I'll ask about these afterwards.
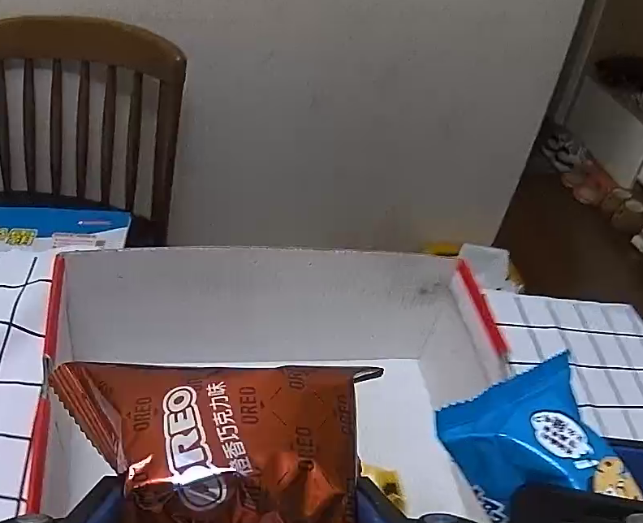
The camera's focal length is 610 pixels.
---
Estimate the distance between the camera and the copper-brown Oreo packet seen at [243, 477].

12.1 cm.

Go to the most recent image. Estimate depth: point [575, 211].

The camera is 241.0 cm from point [575, 211].

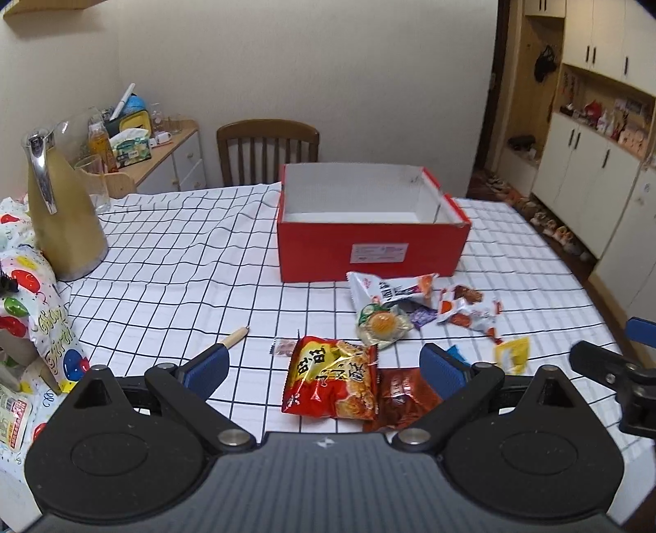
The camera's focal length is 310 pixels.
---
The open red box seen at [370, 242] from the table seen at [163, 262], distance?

~35.4 cm

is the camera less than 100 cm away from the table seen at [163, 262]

yes

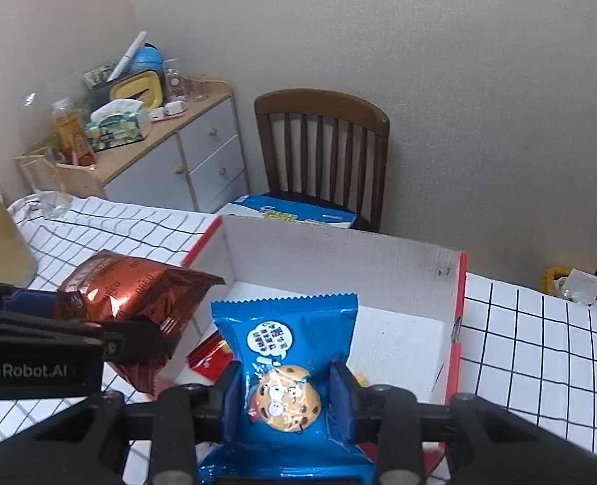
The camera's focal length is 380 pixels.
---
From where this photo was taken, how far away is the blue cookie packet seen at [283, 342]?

Its depth is about 13.7 cm.

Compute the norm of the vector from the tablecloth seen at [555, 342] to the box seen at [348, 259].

Estimated: 27.8 cm.

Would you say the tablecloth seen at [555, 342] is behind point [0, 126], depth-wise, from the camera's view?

no

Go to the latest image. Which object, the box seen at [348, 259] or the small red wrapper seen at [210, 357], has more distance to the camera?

Probably the box.

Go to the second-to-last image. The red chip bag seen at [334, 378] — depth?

Roughly 28.8 cm.

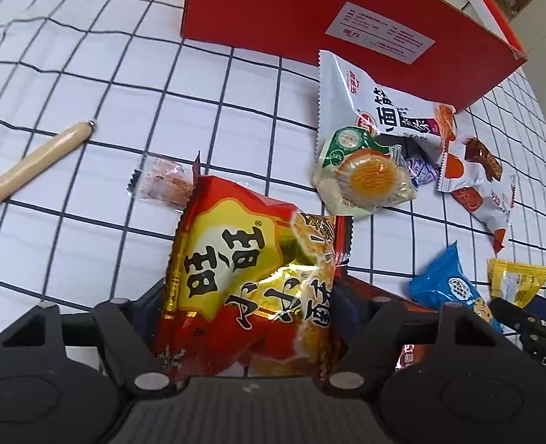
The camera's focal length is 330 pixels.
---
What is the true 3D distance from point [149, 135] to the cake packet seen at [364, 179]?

Somewhere around 13.3 cm.

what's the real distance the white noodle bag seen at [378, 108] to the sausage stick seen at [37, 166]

roughly 21.5 cm

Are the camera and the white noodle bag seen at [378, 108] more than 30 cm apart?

no

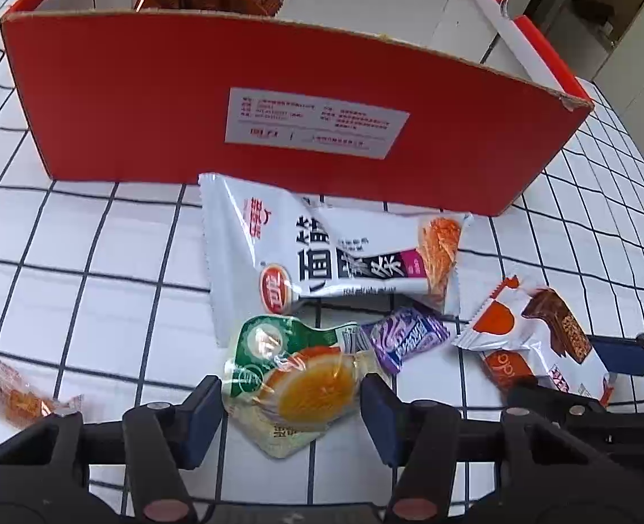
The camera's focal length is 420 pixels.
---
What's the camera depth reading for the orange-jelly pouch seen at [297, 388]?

It's roughly 14.0 cm from the lens.

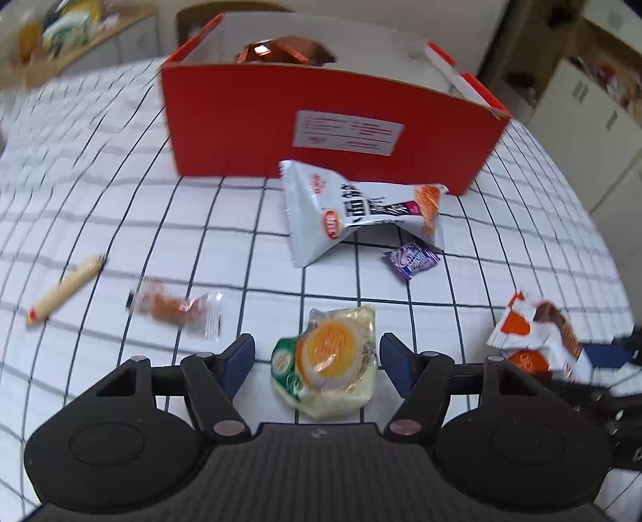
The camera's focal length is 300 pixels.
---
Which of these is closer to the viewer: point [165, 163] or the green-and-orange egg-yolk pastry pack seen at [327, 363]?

Should be the green-and-orange egg-yolk pastry pack seen at [327, 363].

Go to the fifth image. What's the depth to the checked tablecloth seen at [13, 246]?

Looks like 17.7 cm.

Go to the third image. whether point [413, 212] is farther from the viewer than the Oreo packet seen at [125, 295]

yes

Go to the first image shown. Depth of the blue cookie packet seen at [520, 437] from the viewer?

The depth is 16.5 cm.

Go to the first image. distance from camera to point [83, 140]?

105.5 cm or so.

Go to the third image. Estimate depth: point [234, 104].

The depth is 119.6 cm.

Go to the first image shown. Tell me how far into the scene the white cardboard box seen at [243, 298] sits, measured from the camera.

41.1 cm, roughly.

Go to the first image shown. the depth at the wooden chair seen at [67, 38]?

92.0 cm, roughly.

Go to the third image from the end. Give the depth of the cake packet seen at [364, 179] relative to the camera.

Roughly 19.2 cm from the viewpoint.

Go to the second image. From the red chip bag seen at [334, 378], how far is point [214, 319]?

My estimate is 19.9 cm.

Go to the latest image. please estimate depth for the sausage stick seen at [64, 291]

I'd say 16.0 cm.

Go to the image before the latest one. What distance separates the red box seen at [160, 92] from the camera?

16.0 cm.

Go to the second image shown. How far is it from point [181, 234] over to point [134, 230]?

Straight line: 13.0 cm.

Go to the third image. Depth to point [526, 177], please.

It's 98.1 cm away.

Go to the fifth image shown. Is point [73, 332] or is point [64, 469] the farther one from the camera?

Point [73, 332], it's more distant.

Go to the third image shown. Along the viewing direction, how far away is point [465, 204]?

Maybe 112.0 cm.

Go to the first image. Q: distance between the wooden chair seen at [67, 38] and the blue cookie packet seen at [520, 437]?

The distance is about 99.3 cm.

